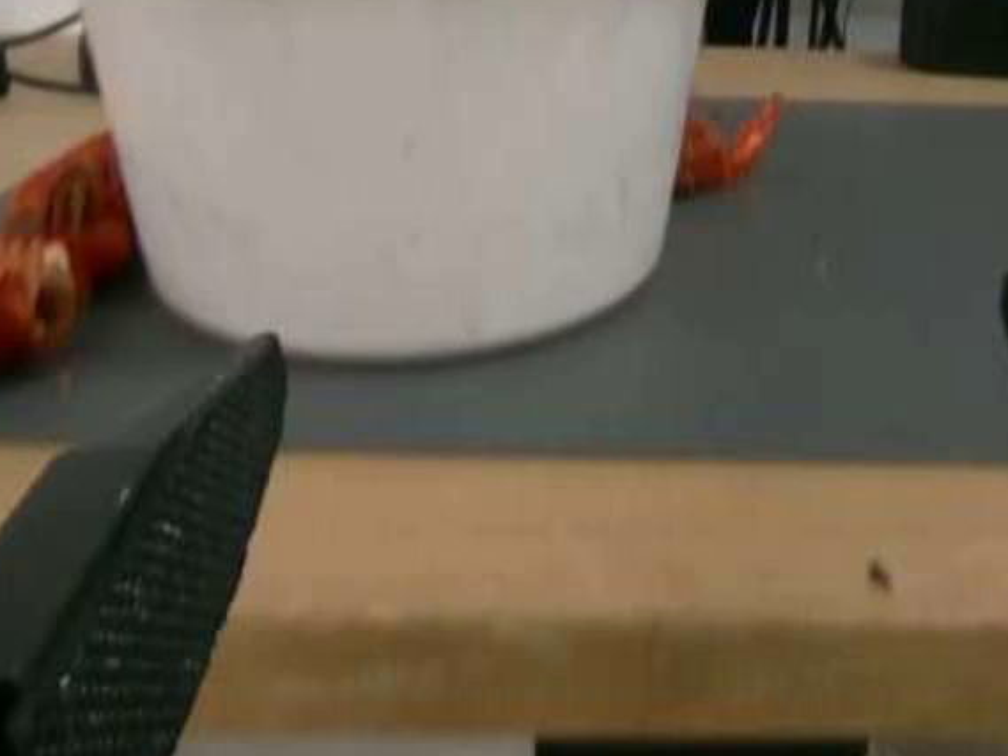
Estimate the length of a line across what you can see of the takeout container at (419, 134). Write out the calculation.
True size ≈ 17.1 cm
Endpoints: (114, 129), (679, 139)
Size in the image = √((679 - 114)² + (139 - 129)²) = 565 px
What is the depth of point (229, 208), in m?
0.234
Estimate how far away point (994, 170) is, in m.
0.453
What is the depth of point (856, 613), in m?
0.169
